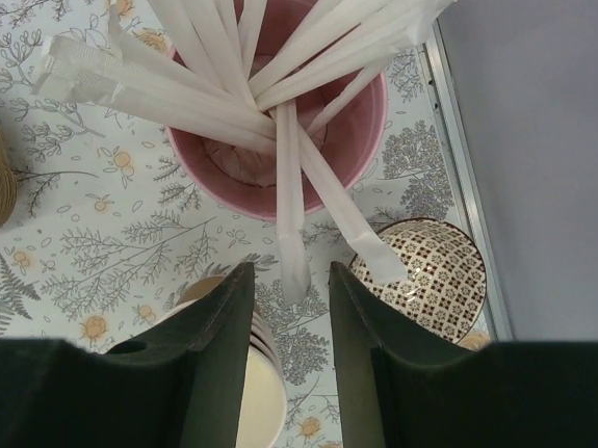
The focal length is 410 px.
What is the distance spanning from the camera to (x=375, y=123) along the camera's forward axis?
19.7 centimetres

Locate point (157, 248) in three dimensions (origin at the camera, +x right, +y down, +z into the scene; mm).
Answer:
(-120, 21, 344)

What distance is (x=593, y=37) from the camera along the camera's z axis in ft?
0.768

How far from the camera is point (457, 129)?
366 millimetres

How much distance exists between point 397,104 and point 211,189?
8.56 inches

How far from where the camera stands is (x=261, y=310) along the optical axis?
36.7 cm

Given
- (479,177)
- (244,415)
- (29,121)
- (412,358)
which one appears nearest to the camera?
(412,358)

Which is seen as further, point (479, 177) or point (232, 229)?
point (479, 177)

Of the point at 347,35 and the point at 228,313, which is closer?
the point at 228,313

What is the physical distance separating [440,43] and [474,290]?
0.217 m

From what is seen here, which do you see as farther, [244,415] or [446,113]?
[446,113]

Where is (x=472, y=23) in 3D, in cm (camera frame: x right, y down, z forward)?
(14.0, -16.2, 32.7)

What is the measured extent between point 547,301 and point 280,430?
0.280 m

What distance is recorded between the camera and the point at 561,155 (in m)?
0.292

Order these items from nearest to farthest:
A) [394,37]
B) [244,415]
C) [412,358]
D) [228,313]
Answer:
[412,358] → [228,313] → [394,37] → [244,415]

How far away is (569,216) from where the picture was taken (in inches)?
12.08

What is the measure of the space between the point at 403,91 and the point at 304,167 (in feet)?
0.607

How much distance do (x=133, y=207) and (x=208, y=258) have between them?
0.075 m

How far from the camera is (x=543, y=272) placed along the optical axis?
36.2 cm

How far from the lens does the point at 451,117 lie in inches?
14.36

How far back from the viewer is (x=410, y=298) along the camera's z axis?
1.088 ft

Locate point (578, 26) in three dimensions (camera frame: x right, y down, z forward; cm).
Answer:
(16.6, -11.7, 24.1)
